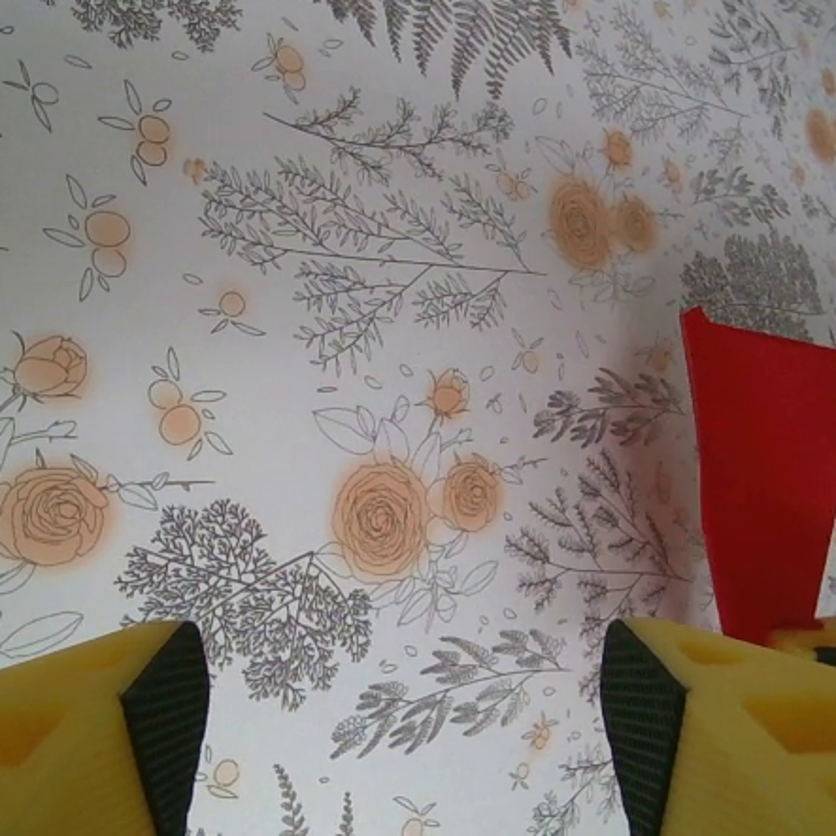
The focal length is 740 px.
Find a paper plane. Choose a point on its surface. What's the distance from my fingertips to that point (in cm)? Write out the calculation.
Where the fingertips would meet: pixel (403, 653), depth ≈ 9.4 cm
Paper plane: pixel (770, 468), depth ≈ 30.0 cm
Ahead = object depth - fingertip depth = 30.0 - 9.4 = 20.6 cm
Right of the fingertips ≈ 15.5 cm
Down from the fingertips ≈ 0.0 cm
Total distance = √(ahead² + right² + down²) = √(20.6² + 15.5² + 0.0²) = 25.8 cm
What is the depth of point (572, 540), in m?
0.308
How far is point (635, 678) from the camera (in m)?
0.081
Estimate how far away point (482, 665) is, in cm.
27.1
